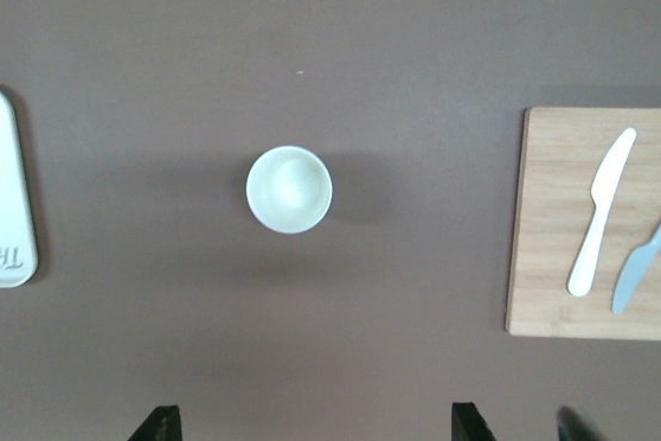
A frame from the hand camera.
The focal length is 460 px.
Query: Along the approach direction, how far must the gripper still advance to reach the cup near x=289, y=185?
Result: 293 mm along the approach axis.
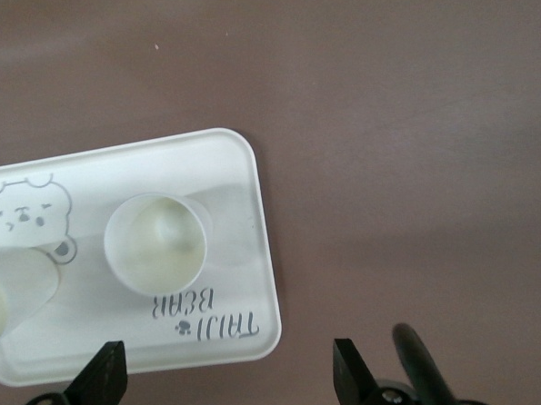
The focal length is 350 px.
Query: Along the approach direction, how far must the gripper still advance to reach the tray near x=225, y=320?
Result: 176 mm along the approach axis.
